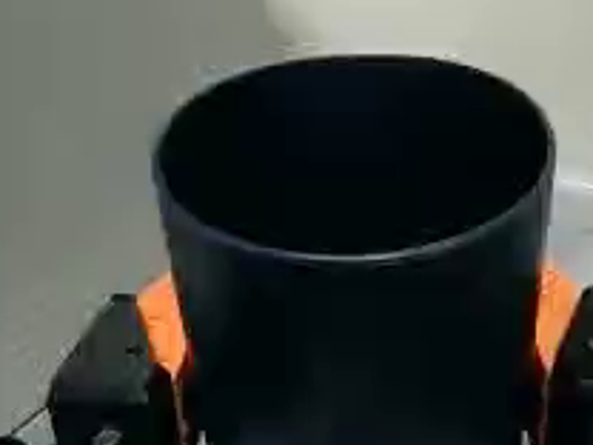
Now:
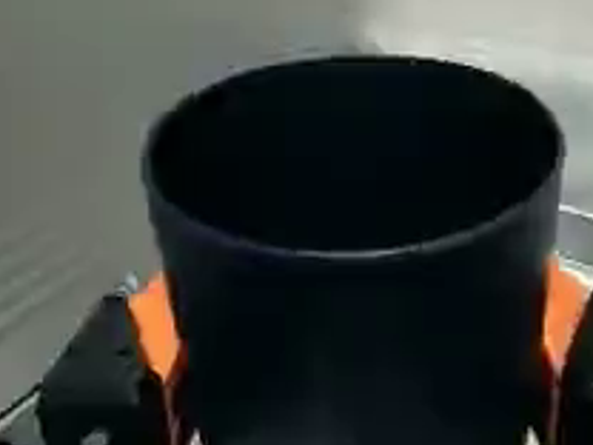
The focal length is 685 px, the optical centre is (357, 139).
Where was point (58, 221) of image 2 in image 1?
[88, 272]
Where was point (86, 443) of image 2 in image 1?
on the gripper
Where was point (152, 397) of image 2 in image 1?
on the gripper
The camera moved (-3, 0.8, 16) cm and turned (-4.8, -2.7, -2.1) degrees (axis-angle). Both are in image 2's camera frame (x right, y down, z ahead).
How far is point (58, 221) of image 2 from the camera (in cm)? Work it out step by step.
Same point in image 1: (88, 272)
Lens distortion: small
Corrected for the turn = (88, 272) rotated by (4.8, 2.7, 2.1) degrees = (124, 202)
Shift in x = 124 − 58 = 66 px
Pixels from centre = 124 − 357 = -233 px
Depth = (focal length × move right − pixels from centre × move ahead) / shift = (685 × (-3) − (-233) × 16) / 66 = (-2055 − (-3728)) / 66 = 1673 / 66 = 25.3 cm
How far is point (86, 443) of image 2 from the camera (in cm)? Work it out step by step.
Same point in image 1: it moves with the camera, so can't triangulate
Depth ≈ 11.9 cm
